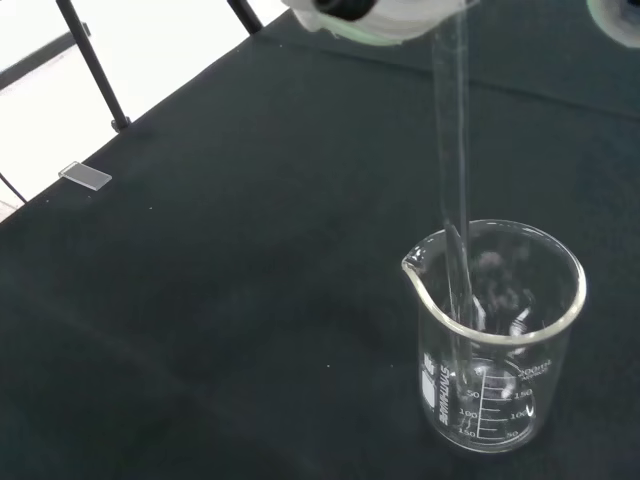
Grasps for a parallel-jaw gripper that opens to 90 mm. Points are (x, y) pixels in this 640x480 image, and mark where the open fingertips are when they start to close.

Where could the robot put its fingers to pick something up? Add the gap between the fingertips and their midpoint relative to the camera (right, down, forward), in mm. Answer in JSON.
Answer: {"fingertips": [[384, 301], [594, 334]], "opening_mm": 90, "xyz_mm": [71, 34, 272]}

